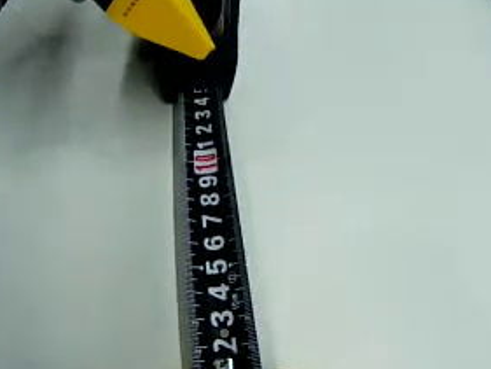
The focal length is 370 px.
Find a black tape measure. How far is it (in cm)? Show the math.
Location: (215, 303)
Opposite edges: (181, 251), (242, 242)
Apparent span = sqrt((242 - 181)**2 + (251 - 242)**2) = 62 px
Physical span ~ 2.3 cm
Distance from the camera = focal length * physical span / apparent span = 370 * 2.3 / 62 = 13.7 cm
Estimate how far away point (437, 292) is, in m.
0.141
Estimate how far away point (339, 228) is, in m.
0.158
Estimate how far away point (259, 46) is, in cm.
22.8
